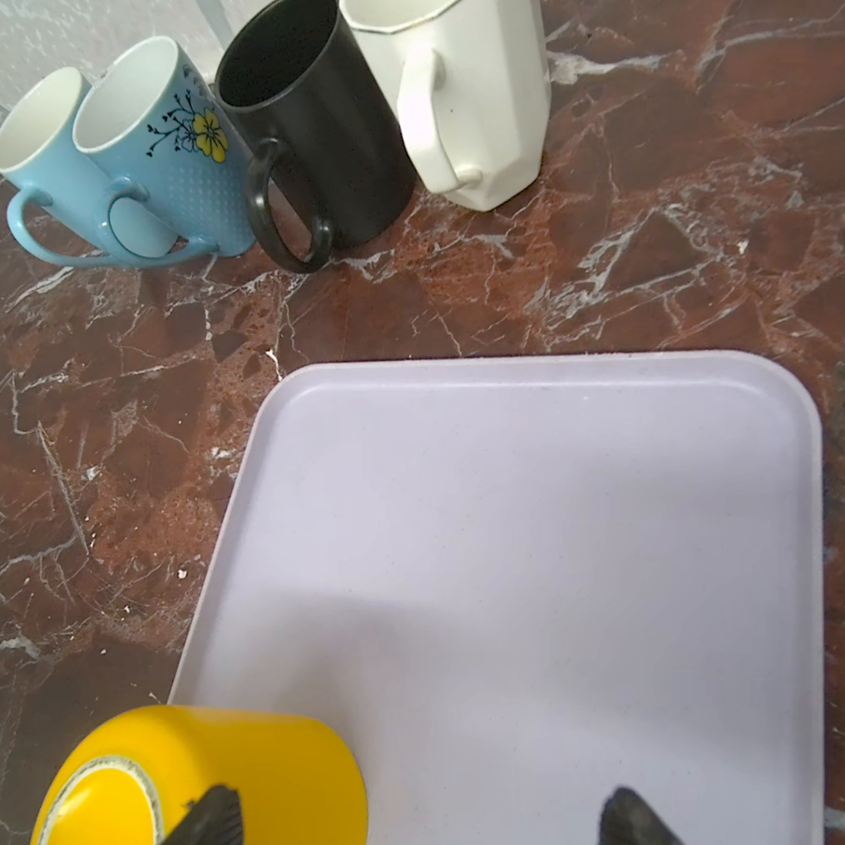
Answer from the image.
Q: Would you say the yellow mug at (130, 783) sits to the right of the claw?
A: No.
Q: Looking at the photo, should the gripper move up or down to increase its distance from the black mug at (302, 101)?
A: down
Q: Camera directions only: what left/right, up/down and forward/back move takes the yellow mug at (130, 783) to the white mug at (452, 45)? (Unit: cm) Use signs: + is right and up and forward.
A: (+10.2, +25.7, +6.3)
